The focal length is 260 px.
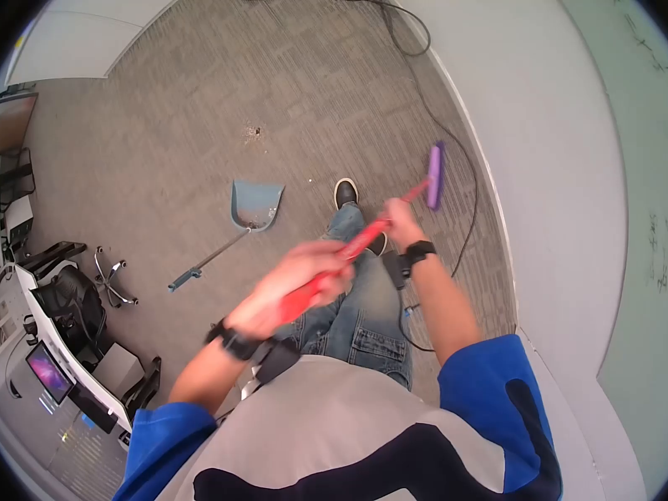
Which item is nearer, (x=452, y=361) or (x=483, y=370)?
(x=483, y=370)

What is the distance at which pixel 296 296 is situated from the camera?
253 mm

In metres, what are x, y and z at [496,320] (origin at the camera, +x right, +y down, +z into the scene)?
(0.993, 0.419, 1.300)

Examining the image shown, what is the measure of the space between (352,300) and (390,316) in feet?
0.386

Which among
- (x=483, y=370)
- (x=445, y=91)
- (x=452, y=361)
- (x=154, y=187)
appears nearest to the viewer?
(x=483, y=370)

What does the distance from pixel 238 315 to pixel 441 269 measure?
301 mm

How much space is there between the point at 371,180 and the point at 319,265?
3.080 ft

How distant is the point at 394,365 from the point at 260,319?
1.041 feet

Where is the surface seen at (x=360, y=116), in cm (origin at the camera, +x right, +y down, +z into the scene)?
(11.2, -59.9, 103.3)

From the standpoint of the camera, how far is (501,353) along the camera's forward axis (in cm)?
24.7

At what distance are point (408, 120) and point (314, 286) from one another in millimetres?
1033

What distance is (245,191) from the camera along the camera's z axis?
47.49 inches

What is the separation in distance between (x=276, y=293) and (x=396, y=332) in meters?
0.343

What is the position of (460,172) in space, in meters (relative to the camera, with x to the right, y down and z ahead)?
(0.593, -0.374, 1.070)

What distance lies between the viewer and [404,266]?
1.443 feet

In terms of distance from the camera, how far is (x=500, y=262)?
117.8 cm

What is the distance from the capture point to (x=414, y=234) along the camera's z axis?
1.434ft

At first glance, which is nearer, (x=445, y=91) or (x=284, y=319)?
(x=284, y=319)

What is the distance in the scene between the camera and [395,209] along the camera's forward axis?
0.479 meters

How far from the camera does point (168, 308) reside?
1634 millimetres

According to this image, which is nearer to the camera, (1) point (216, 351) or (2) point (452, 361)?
(1) point (216, 351)

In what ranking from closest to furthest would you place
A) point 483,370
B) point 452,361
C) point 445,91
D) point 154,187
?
point 483,370, point 452,361, point 445,91, point 154,187

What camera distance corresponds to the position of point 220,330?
0.828ft
